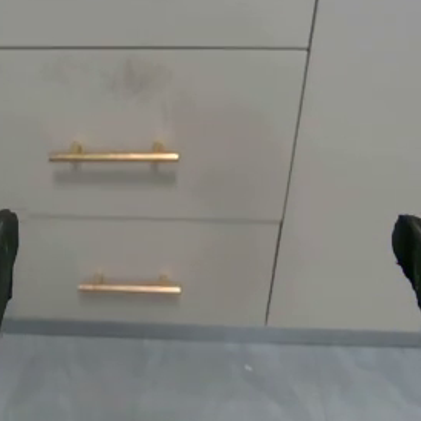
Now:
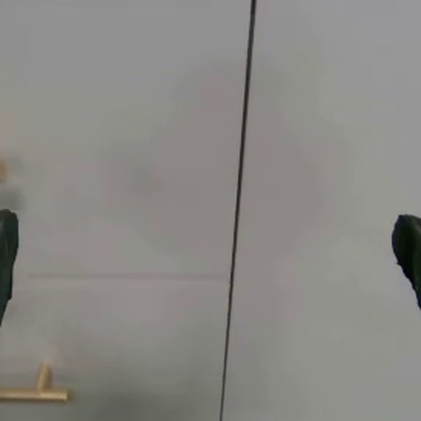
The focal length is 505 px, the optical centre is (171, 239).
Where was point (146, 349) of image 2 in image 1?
[235, 128]
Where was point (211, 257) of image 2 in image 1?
[293, 34]
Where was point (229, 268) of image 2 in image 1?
[305, 45]
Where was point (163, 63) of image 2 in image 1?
out of view
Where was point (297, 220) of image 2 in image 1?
[356, 0]
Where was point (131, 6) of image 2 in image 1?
out of view
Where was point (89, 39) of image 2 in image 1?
out of view
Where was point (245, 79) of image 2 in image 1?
out of view
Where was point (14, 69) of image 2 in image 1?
out of view
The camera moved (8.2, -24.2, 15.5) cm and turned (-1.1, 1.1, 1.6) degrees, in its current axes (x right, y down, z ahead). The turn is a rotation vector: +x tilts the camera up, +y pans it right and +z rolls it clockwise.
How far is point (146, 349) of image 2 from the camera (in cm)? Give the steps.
Same point in image 1: (235, 128)
Lens distortion: small
With the camera's turn undone = (235, 128) rotated by (1.1, -1.1, -1.6) degrees = (222, 116)
Parallax in y = 116 − 349 = -233 px
Pixels from centre = 116 − 239 = -123 px
Depth = (focal length × move down − pixels from centre × move ahead) / parallax = (505 × (-24.2) − (-123) × 15.5) / (-233) = (-12221 − (-1906.5)) / (-233) = -10314.5 / (-233) = 44.3 cm
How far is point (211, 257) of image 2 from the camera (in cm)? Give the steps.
Same point in image 1: (293, 34)
Lens distortion: small
With the camera's turn undone = (293, 34) rotated by (1.1, -1.1, -1.6) degrees = (278, 20)
Parallax in y = 20 − 257 = -237 px
Pixels from centre = 20 − 239 = -219 px
Depth = (focal length × move down − pixels from centre × move ahead) / parallax = (505 × (-24.2) − (-219) × 15.5) / (-237) = (-12221 − (-3394.5)) / (-237) = -8826.5 / (-237) = 37.2 cm
